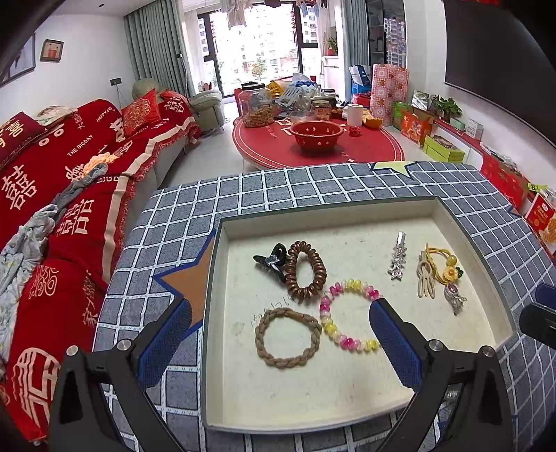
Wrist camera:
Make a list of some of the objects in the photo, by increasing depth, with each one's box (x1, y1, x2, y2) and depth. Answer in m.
beige hair clip: [417, 251, 435, 299], 0.182 m
colorful beaded bracelet: [320, 279, 382, 353], 0.184 m
brown spiral hair tie: [283, 241, 327, 303], 0.192 m
silver star hair clip: [388, 232, 407, 281], 0.198 m
black hair clip: [253, 243, 287, 283], 0.209 m
white shallow box: [201, 197, 516, 433], 0.230 m
red plastic basket: [290, 121, 344, 152], 0.587 m

